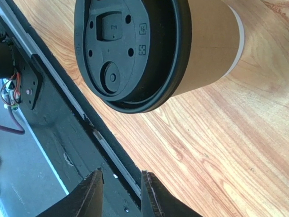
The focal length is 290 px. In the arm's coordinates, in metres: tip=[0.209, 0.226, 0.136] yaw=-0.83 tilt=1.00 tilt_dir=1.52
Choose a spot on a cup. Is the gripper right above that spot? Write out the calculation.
Cup: at (205, 37)
Spot straight below the gripper: (238, 139)
Error right in the image ≈ 0.007 m (as if seen from straight overhead; perspective puts the point's pixel left of the landing spot)
Error up in the image ≈ 0.071 m
Image right, in the arm's axes = (cos(yaw), sin(yaw)) = (cos(-0.83), sin(-0.83)) = (0.675, -0.738)
Image up, in the arm's axes = (-sin(yaw), cos(yaw)) = (0.738, 0.675)
Move = error right · image right + error up · image up = 0.007 · (0.675, -0.738) + 0.071 · (0.738, 0.675) = (0.057, 0.043) m
Goal = tip + move = (0.209, 0.226) + (0.057, 0.043) = (0.266, 0.269) m
Distance to move = √(0.057² + 0.043²) = 0.071 m
Lined up (within 0.02 m)? 0.071 ≥ 0.02, so no
